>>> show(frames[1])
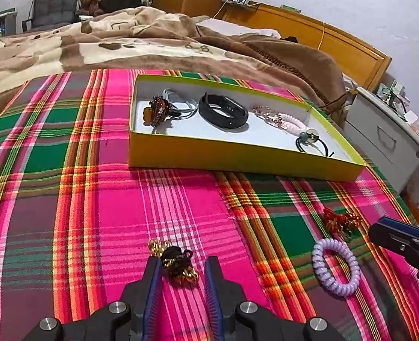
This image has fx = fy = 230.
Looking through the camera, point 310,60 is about 855 millimeters away.
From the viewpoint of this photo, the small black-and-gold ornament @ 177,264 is 120 millimeters away.
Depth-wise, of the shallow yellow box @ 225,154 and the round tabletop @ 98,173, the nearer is the round tabletop.
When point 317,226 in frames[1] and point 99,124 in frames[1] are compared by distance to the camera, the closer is point 317,226 in frames[1].
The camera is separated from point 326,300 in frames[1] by 134 millimeters.
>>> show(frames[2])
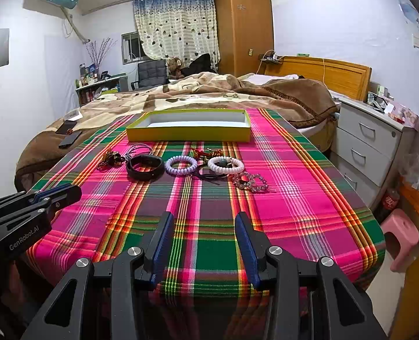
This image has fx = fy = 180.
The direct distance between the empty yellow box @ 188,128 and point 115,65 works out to 2850 millimeters.
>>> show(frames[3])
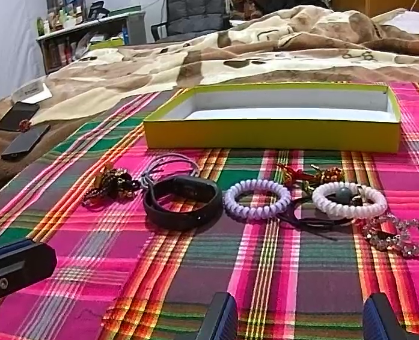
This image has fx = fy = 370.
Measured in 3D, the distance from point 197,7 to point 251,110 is 2411 millimeters.
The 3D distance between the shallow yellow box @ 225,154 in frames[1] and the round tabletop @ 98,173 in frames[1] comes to 107 millimeters.
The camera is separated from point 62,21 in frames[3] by 2517 millimeters.
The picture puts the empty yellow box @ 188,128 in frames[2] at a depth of 362 millimeters.
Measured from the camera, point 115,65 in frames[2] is 2221 millimeters away.
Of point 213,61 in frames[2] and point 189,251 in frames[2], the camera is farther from point 213,61 in frames[2].
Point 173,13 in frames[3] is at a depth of 2677 millimeters.
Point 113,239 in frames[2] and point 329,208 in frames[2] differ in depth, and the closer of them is point 113,239 in frames[2].
